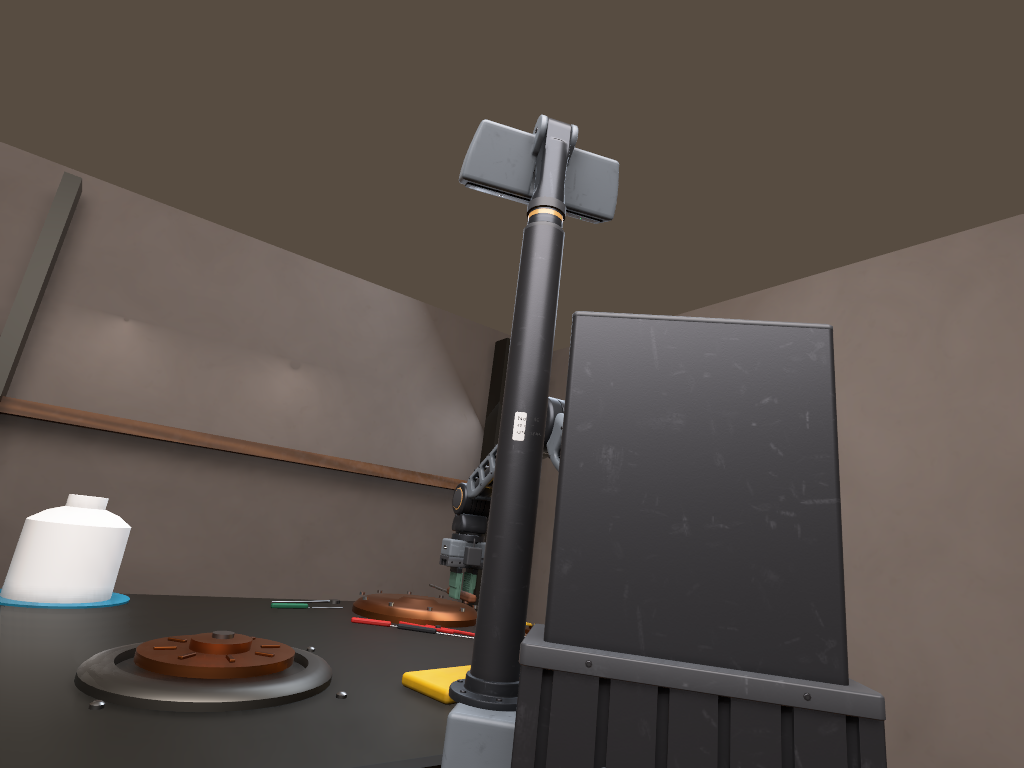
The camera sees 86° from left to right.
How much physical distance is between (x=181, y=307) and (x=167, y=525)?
1003 millimetres

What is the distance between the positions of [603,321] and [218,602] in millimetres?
1927

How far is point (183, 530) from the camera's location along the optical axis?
2.492m

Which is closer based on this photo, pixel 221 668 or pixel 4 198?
pixel 221 668

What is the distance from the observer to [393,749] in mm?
823

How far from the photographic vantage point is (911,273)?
88.87 inches

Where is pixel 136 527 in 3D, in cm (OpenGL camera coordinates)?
(-162.0, -61.9, -239.0)

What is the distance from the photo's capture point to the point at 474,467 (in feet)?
11.409

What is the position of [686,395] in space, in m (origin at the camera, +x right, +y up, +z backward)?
(0.149, -0.010, -0.475)

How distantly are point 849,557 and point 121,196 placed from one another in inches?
137.57

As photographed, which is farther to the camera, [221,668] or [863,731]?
[221,668]

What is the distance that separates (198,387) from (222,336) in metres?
0.274

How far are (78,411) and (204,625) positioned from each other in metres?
1.288

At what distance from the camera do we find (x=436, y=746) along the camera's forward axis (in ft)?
2.802

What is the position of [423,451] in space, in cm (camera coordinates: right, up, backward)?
(-52.4, -40.0, -327.8)

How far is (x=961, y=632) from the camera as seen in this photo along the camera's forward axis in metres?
1.856

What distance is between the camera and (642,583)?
0.437 metres

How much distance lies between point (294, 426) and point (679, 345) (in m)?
2.694

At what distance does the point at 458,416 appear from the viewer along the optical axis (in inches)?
136.28

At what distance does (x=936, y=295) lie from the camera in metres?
2.166

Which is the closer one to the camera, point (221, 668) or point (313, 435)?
point (221, 668)

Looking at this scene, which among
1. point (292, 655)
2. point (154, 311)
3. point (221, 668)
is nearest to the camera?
point (221, 668)

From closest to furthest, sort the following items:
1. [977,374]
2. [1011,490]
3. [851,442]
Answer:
[1011,490] → [977,374] → [851,442]
